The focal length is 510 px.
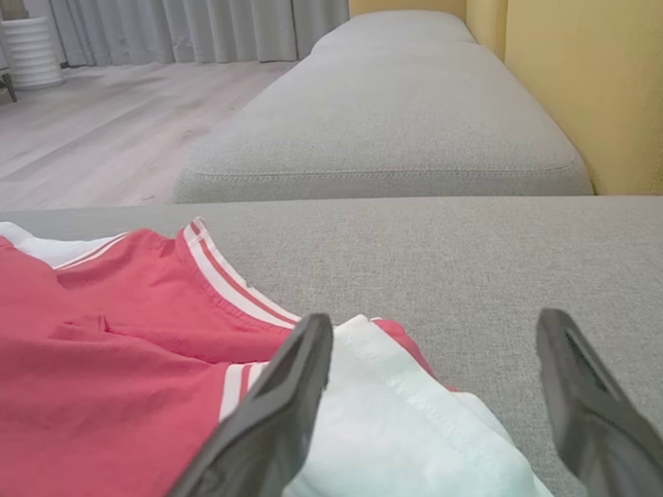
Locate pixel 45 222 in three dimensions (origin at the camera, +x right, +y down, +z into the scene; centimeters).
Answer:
(-23.1, -2.0, 46.5)

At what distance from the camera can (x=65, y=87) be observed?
328.6 centimetres

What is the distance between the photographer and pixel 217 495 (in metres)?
0.068

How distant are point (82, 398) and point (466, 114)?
0.661 metres

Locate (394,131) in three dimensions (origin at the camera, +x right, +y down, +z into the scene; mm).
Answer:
(88, -161, 705)

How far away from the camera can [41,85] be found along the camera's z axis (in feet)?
11.068

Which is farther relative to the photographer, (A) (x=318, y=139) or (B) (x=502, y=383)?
(A) (x=318, y=139)

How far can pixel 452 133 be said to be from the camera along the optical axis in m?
0.685

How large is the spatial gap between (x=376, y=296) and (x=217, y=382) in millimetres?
112

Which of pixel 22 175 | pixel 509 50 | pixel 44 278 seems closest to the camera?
pixel 44 278

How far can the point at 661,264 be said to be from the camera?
0.302 meters

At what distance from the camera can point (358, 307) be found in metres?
0.285

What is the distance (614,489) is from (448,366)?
178 mm

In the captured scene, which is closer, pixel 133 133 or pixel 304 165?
pixel 304 165

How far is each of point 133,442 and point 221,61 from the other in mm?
3998

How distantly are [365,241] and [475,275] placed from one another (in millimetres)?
88

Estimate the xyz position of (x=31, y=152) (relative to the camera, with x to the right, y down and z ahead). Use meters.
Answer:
(-1.095, -0.348, 2.121)

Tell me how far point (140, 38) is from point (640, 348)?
424.9 centimetres

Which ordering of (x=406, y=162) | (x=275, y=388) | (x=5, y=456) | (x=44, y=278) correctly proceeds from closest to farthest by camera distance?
1. (x=275, y=388)
2. (x=5, y=456)
3. (x=44, y=278)
4. (x=406, y=162)

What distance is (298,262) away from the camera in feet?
1.113

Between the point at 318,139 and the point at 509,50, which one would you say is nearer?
the point at 318,139

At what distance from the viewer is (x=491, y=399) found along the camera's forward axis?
0.215 meters

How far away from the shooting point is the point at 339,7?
3.622 meters
